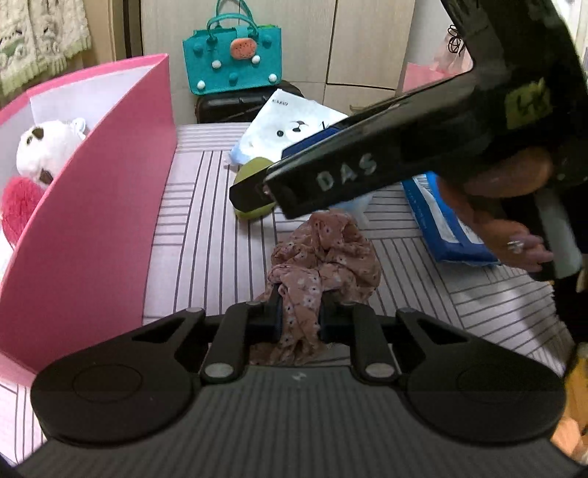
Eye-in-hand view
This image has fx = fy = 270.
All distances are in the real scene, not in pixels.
distance from point [253, 37] to point [276, 39]? Roughly is fine. Tell me briefly.
As the crow flies, point [253, 37] to point [276, 39] is 7 centimeters.

Locate the striped table and estimate the distance from the camera (cm).
[206, 257], 19 centimeters

what is distance of the big box seen at [92, 228] to the camera
Roughly is fine. Answer in a sentence.
Looking through the camera, the big box seen at [92, 228] is about 10 centimeters away.

Is point [253, 229] more than 9 centimeters from where the picture was taken?
Yes.

